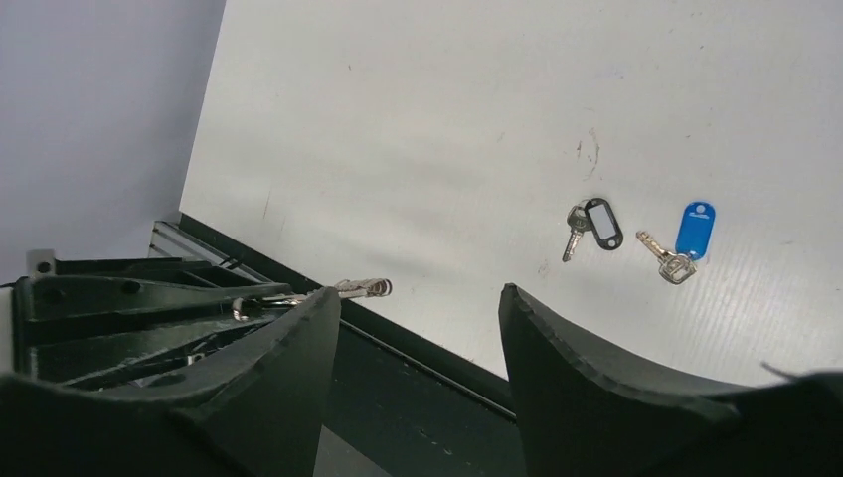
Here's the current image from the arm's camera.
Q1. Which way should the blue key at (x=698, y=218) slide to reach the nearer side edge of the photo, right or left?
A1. Right

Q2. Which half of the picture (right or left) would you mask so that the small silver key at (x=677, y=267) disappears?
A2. Right

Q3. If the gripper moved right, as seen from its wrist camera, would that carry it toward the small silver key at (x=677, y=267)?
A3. Yes

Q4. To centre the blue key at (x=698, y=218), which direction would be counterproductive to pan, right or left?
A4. Left

